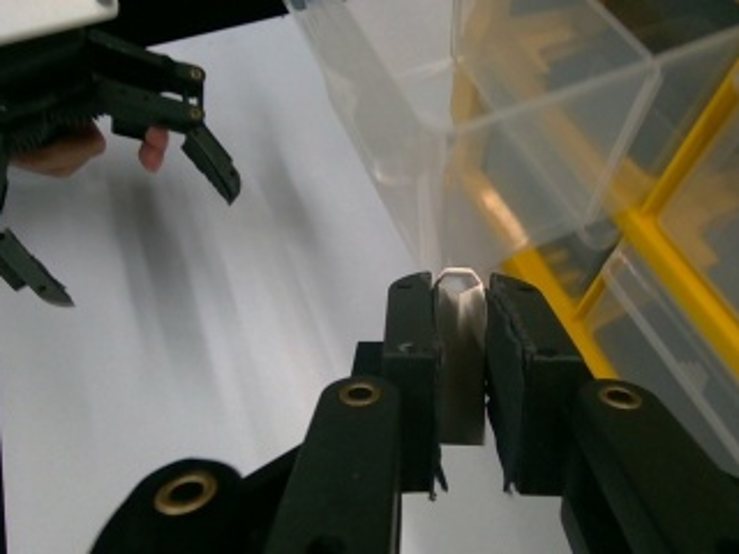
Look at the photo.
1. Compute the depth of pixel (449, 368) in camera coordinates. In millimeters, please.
It's roughly 89 mm from the lens.
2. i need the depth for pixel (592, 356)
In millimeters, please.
Depth: 265 mm.
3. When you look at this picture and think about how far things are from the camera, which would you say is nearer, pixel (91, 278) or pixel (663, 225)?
I'd say pixel (663, 225).
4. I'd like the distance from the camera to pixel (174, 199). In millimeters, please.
Looks like 369 mm.
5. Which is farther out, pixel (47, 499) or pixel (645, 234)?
Pixel (47, 499) sits farther back.
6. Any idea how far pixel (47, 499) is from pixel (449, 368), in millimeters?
About 273 mm.
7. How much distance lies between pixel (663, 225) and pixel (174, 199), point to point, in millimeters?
I'd say 314 mm.
